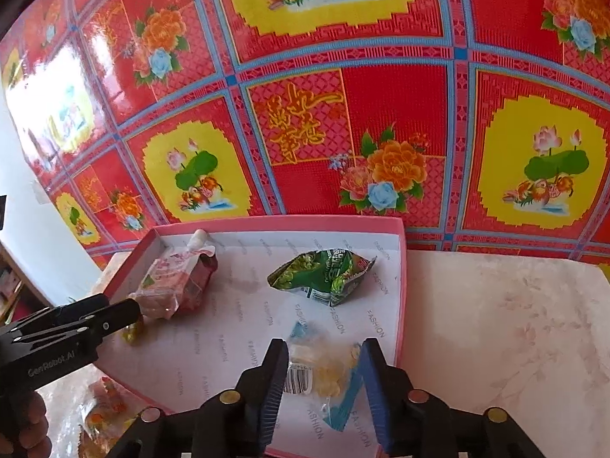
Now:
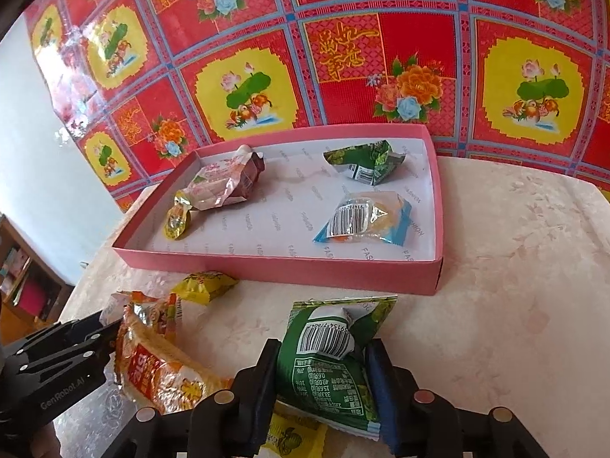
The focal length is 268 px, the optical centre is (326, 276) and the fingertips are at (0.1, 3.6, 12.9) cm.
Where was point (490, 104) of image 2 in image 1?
[488, 187]
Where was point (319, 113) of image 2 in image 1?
[276, 201]
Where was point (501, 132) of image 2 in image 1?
[498, 219]
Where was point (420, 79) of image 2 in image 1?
[398, 159]
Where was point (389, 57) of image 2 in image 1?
[357, 131]
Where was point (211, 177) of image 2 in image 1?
[160, 279]
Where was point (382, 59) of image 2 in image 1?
[347, 134]
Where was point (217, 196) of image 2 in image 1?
[166, 307]
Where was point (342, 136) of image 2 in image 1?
[303, 228]
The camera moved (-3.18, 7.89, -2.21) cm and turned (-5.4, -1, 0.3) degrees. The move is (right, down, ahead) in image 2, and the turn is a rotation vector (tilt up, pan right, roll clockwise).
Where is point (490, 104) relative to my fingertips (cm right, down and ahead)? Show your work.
Same point in image 1: (488, 187)
Lens distortion: too large to triangulate
Depth by eye: about 17.4 cm
Right of the camera: about 15.1 cm
Down from the camera: about -15.9 cm
From the fingertips = (right, down, depth) - fingertips = (15.1, -15.9, 17.4) - (0.1, 3.6, 12.9) = (15.0, -19.5, 4.5) cm
Would the fingertips close on that exact spot? no
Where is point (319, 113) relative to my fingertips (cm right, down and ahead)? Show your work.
Same point in image 1: (276, 201)
Lens distortion: too large to triangulate
Depth by eye: about 23.1 cm
Right of the camera: about -0.7 cm
Down from the camera: about -16.2 cm
From the fingertips = (right, down, depth) - fingertips = (-0.7, -16.2, 23.1) - (0.1, 3.6, 12.9) = (-0.8, -19.8, 10.2) cm
Would the fingertips close on that exact spot? no
